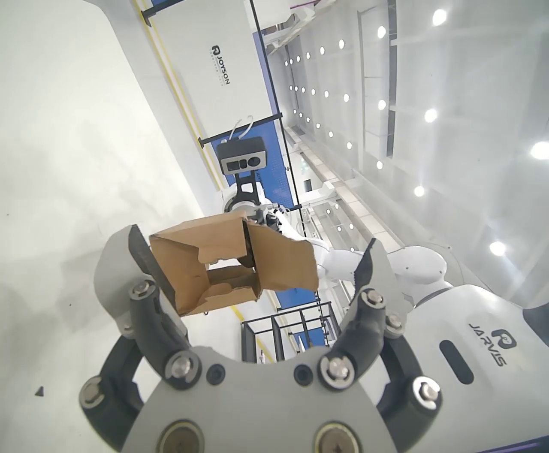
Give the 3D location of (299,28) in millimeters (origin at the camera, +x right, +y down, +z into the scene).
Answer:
(998, -5441, 5206)

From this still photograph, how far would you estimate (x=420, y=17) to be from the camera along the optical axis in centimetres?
312.1

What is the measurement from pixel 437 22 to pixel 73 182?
533.0cm

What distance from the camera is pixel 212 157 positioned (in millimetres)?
3025

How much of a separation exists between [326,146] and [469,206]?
186.15 inches

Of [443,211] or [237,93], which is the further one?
[443,211]

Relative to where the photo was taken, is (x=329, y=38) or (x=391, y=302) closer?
(x=391, y=302)

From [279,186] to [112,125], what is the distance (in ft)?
9.999

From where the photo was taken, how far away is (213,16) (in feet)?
6.635

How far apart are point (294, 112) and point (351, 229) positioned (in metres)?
4.791

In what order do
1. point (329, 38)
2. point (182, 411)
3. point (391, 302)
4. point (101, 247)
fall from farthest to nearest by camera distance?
point (329, 38)
point (101, 247)
point (391, 302)
point (182, 411)

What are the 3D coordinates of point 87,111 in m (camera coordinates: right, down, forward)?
(-0.250, -0.170, 0.275)

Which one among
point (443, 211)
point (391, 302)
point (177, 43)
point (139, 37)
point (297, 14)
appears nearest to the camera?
point (391, 302)

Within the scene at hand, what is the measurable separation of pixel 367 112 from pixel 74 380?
656.4cm

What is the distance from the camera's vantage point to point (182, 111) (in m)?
2.480

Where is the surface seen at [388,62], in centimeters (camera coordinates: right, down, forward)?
(269.1, -356.2, 408.8)

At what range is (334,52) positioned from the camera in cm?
533.6

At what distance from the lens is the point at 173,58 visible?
2.242 meters

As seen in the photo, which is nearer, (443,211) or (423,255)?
(423,255)

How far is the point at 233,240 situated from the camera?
0.166m

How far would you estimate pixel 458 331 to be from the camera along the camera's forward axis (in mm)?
314

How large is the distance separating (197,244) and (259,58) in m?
2.935

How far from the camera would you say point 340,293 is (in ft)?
17.612
